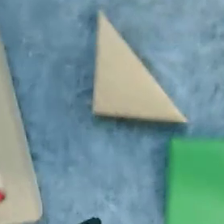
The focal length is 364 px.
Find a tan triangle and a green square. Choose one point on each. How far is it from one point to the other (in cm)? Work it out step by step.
Tan triangle: pixel (128, 88), depth ≈ 12.7 cm
Green square: pixel (214, 183), depth ≈ 13.4 cm
Gap in the image plane ≈ 4.7 cm
Depth gap = 13.4 − 12.7 = 0.7 cm
Total distance = √(gap in the image plane² + depth gap²) = √(4.7² + 0.7²) = 4.8 cm
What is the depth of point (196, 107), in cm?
13.7
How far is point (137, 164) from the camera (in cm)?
14.4
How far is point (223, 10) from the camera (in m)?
0.128
